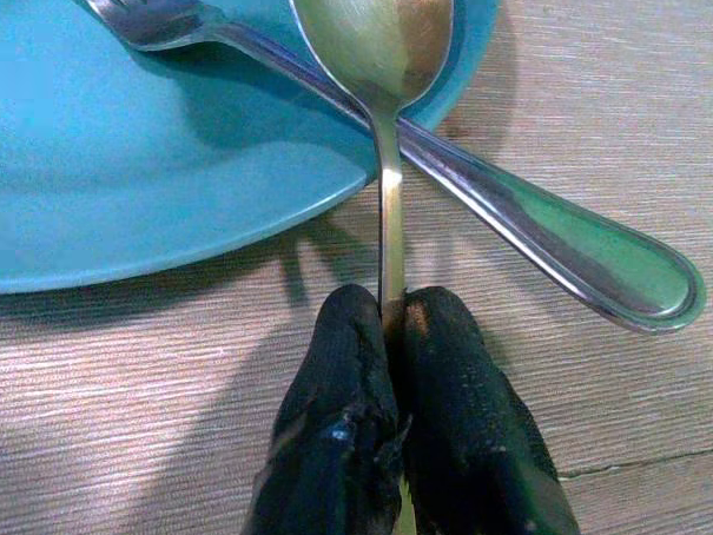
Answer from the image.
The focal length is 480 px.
Between point (198, 126) and point (164, 490), the one that comes first in depth is point (164, 490).
Between point (290, 324) and point (489, 105), the one that comes first in depth is point (290, 324).
Between point (176, 255) and point (237, 266), the one that comes first in depth is point (176, 255).
The estimated distance from point (164, 490) to point (237, 266) is 5.0 centimetres.
Judging by eye, point (185, 255) is 8.4 centimetres from the camera.
Point (176, 255) lies at a distance from point (489, 105) of about 11.1 centimetres.
